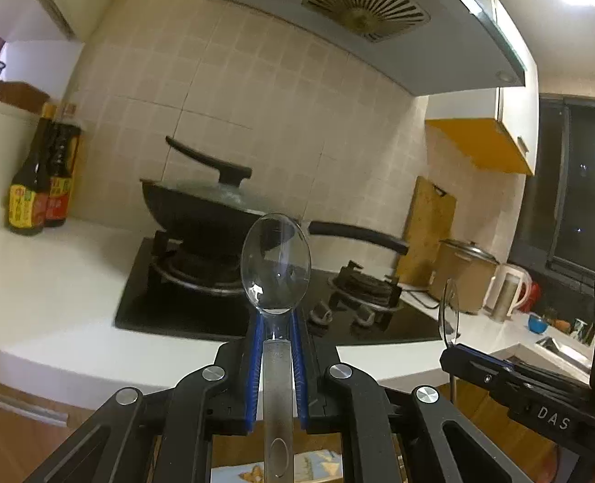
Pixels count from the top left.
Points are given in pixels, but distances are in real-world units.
How far off is the spot at [62, 161] from the spot at [378, 48]? Roughly is fine.

Roughly 39 inches

What's the depth to the extractor hood at [351, 16]? Roughly is fine. Write "not visible" for anything that's not in the picture.

Roughly 23 inches

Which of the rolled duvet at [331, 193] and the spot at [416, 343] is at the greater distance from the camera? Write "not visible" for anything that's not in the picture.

not visible

